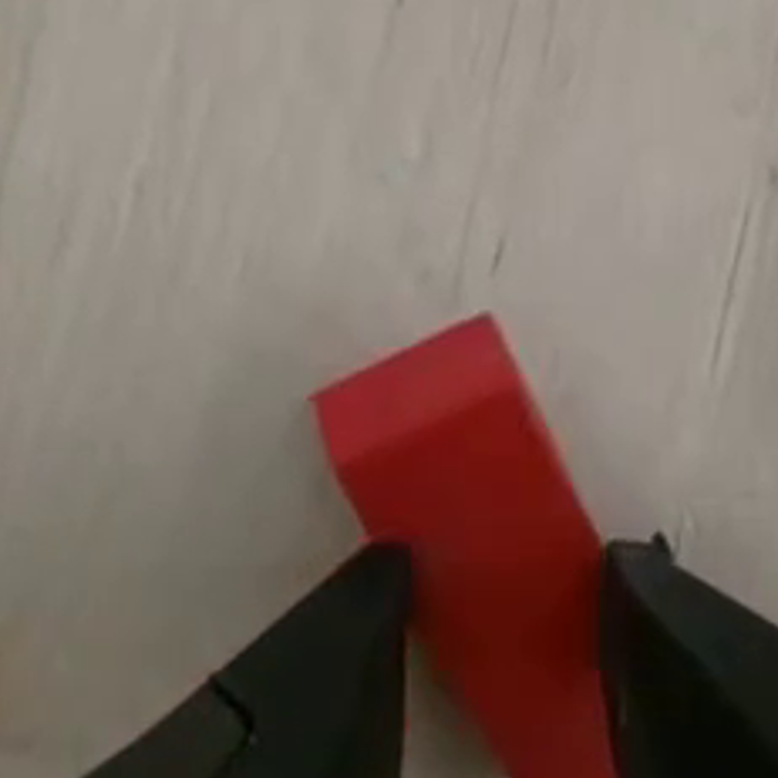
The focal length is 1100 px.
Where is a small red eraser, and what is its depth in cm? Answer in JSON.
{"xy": [463, 466], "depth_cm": 9.7}
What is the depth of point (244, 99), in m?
0.103
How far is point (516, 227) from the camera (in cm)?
10.5
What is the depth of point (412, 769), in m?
0.105
